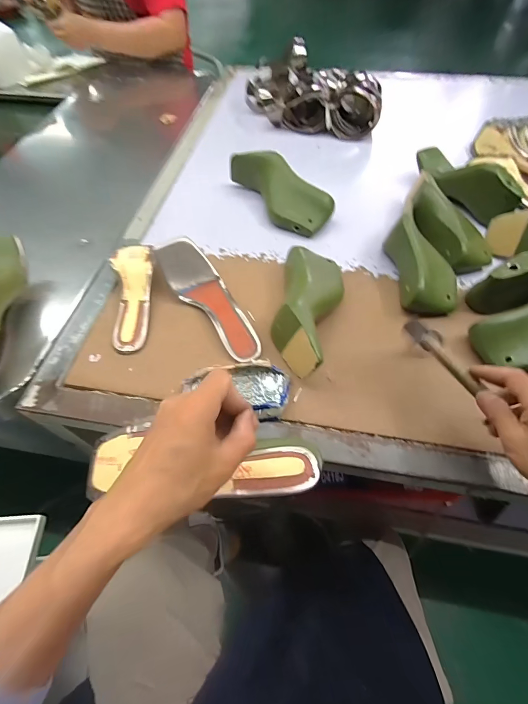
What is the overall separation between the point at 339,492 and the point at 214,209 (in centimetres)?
64.2

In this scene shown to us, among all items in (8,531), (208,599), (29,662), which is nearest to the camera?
(29,662)

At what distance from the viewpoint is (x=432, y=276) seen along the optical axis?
0.51 m

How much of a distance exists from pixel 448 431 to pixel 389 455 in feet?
0.30

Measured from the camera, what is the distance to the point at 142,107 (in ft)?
4.07

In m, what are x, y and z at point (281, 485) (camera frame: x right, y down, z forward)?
(0.017, 0.129, 0.325)

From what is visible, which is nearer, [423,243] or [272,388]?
[272,388]

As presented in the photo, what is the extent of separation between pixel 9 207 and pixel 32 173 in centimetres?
10.9

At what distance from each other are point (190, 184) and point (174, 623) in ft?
2.40

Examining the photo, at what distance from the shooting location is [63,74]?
1063 mm

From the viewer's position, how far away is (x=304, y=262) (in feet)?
1.72

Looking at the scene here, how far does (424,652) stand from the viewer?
47.7cm

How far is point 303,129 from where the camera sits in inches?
33.11

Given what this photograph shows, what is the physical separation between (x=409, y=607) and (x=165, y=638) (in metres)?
0.40

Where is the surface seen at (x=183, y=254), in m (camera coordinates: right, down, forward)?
(-0.126, -0.152, 0.526)

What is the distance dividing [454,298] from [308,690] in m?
0.53

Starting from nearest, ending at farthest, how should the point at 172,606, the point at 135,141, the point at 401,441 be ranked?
the point at 172,606 < the point at 401,441 < the point at 135,141

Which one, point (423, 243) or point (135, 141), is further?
point (135, 141)

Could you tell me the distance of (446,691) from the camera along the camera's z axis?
45.0 cm

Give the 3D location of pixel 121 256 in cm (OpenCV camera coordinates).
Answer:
(-23.1, -15.4, 54.7)

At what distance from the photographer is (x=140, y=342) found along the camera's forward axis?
0.49 metres

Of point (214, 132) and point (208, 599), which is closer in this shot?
point (208, 599)

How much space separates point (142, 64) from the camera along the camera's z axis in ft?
3.86
